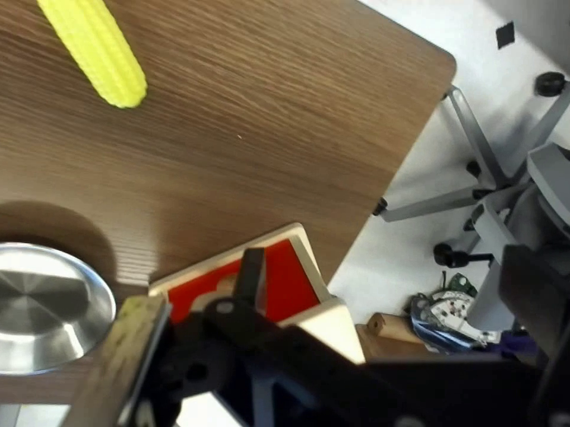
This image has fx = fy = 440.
Estimate the distance between the camera and the spot at pixel (376, 342). Answer: Roughly 59.2in.
Estimate the distance between the camera and the spot at pixel (11, 357). Answer: Roughly 14.7in.
Estimate the distance between the camera and the spot at pixel (497, 184). Answer: Roughly 45.2in.
Estimate the distance between the camera and the spot at pixel (113, 118). Answer: Roughly 12.1in.
